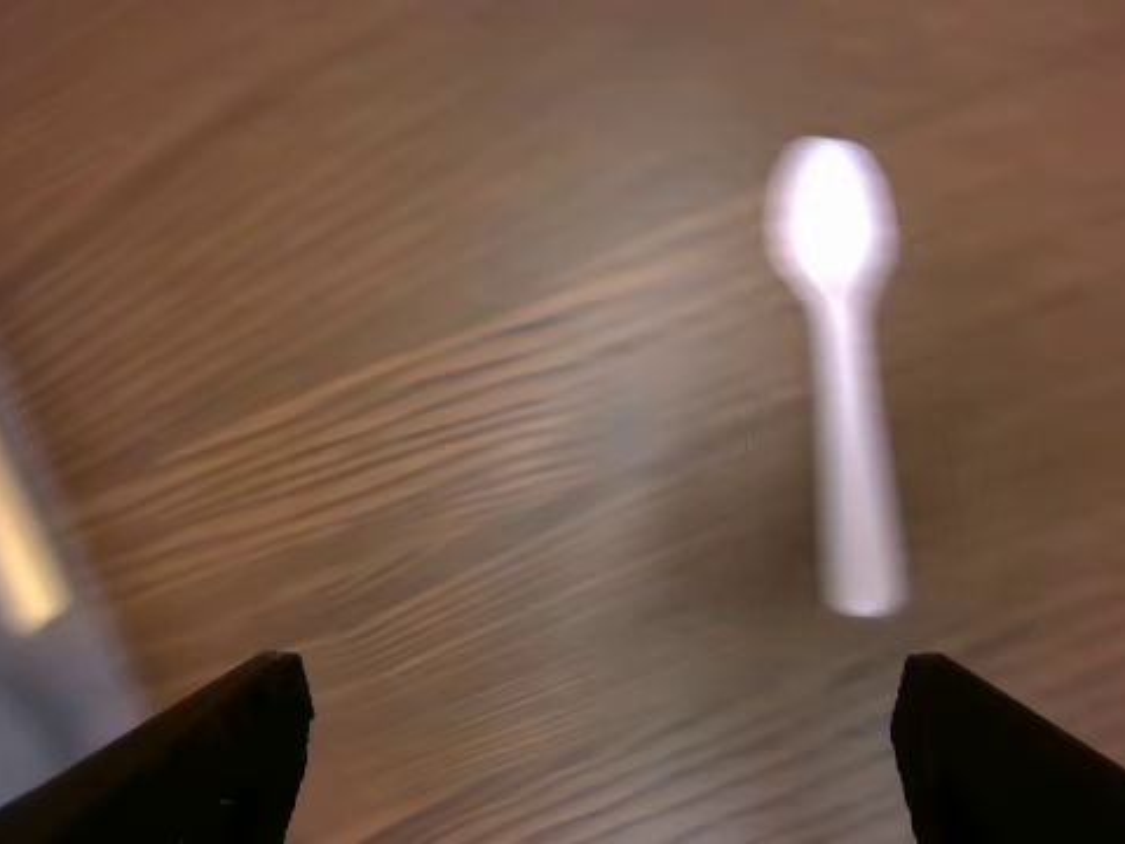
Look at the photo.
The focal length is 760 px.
grip width for the white handle at [863, 577]	24 millimetres
lens-to-white handle at [863, 577] distance	260 millimetres
the white handle at [863, 577] maximum length	108 millimetres
